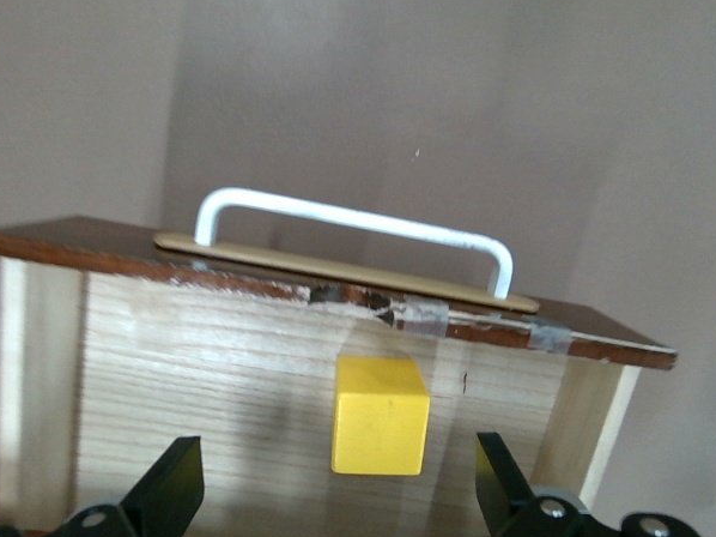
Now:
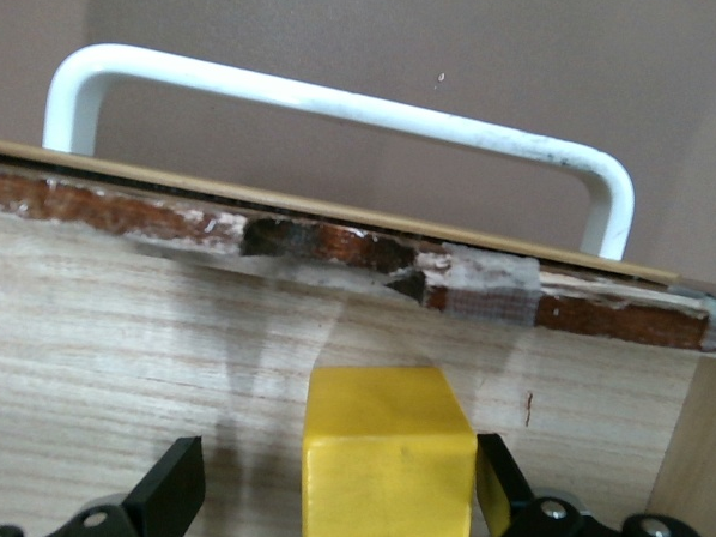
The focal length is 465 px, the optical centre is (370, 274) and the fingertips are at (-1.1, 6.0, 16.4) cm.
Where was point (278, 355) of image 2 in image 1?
[311, 350]
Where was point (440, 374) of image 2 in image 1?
[410, 361]
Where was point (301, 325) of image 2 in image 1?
[325, 332]
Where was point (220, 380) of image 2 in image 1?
[276, 365]
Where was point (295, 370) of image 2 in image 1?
[321, 359]
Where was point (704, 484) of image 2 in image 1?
[567, 427]
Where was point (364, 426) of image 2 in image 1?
[369, 388]
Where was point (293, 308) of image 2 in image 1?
[321, 322]
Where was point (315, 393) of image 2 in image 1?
[340, 370]
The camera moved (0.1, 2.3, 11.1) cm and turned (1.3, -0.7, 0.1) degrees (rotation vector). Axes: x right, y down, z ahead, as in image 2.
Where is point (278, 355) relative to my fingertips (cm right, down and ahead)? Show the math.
In image 1: (311, 350)
Lens distortion: small
Without the rotation = (311, 350) rotated by (-1.3, 0.7, -0.1) degrees = (317, 361)
Shift in x = 317 - 278 = 39 px
Pixels from centre = 317 - 370 = -53 px
Depth = (focal length × move right - pixels from centre × move ahead) / shift = (465 × 0.1 - (-53) × 11.1) / 39 = (46.5 - (-588.3)) / 39 = 634.8 / 39 = 16.3 cm
Right of the camera = (x - centre x) × depth / focal length = (278 - 370) × 16.3 / 465 = -3.2 cm
Down from the camera = (y - centre y) × depth / focal length = (355 - 274) × 16.3 / 465 = 2.8 cm
Offset = (right, down, depth) - fingertips = (-3.2, 2.8, 16.3) - (-1.1, 6.0, 16.4) = (-2.1, -3.2, -0.1) cm
Between the fingers? no
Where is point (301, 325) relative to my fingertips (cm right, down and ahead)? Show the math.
In image 1: (325, 332)
Lens distortion: small
Without the rotation = (325, 332) rotated by (-1.3, 0.7, -0.1) degrees = (331, 343)
Shift in x = 331 - 301 = 30 px
Pixels from centre = 331 - 370 = -39 px
Depth = (focal length × move right - pixels from centre × move ahead) / shift = (465 × 0.1 - (-39) × 11.1) / 30 = (46.5 - (-432.9)) / 30 = 479.4 / 30 = 16.0 cm
Right of the camera = (x - centre x) × depth / focal length = (301 - 370) × 16.0 / 465 = -2.4 cm
Down from the camera = (y - centre y) × depth / focal length = (325 - 274) × 16.0 / 465 = 1.8 cm
Offset = (right, down, depth) - fingertips = (-2.4, 1.8, 16.0) - (-1.1, 6.0, 16.4) = (-1.3, -4.2, -0.4) cm
Between the fingers? no
